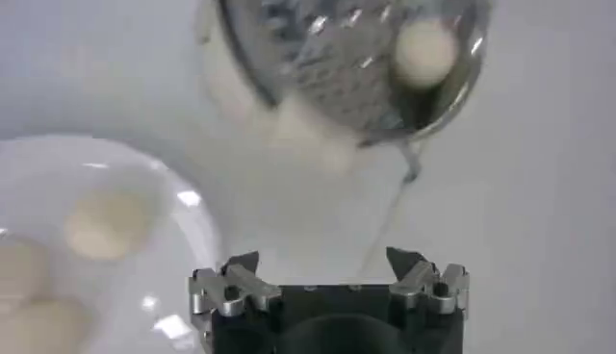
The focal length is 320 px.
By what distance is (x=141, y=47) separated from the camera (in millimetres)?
375

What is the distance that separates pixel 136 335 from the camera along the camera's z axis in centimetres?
37.5

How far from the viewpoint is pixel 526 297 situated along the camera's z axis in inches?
22.74

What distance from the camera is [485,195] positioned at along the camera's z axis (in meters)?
0.569

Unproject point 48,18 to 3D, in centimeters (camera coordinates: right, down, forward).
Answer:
(-28.0, -17.4, 33.3)

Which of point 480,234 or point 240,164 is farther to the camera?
point 480,234

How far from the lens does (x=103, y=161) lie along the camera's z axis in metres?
0.346

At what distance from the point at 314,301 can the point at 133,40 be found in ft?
1.282

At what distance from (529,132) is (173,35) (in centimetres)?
60.0

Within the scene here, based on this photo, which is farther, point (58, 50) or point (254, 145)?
point (254, 145)

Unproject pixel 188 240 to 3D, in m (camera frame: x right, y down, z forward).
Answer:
(-0.153, 0.074, 0.393)

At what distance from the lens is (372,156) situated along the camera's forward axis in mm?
554

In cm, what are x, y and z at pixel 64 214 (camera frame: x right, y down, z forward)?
(-26.9, 3.5, 33.8)

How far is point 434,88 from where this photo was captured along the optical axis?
1.234ft

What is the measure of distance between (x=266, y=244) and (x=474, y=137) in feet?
1.383

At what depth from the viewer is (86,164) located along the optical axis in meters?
0.340

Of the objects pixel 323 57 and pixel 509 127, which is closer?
pixel 323 57

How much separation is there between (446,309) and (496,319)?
0.558 meters

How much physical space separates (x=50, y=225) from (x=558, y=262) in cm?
78.4

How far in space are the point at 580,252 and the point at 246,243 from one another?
61.1 centimetres

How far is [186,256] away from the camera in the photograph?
0.394 meters
